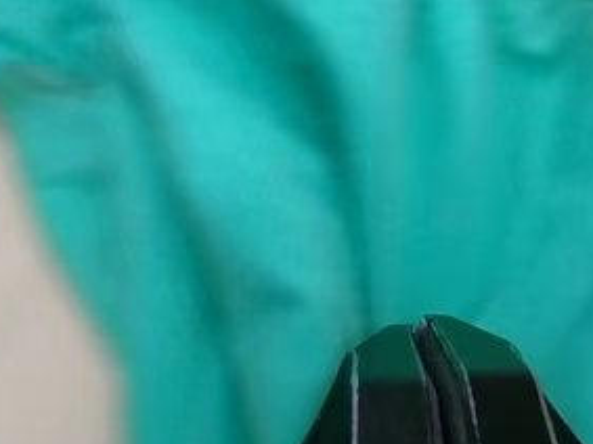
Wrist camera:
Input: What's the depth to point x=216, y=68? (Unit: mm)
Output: Approx. 110 millimeters.
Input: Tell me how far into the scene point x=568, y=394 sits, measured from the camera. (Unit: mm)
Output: Approx. 89 millimeters.
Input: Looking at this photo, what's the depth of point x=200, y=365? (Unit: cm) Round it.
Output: Approx. 10 centimeters.
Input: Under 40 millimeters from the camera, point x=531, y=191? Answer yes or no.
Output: No.
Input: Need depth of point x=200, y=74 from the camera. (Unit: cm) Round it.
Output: Approx. 11 centimeters.
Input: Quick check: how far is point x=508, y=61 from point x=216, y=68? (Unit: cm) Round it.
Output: Approx. 4 centimeters.
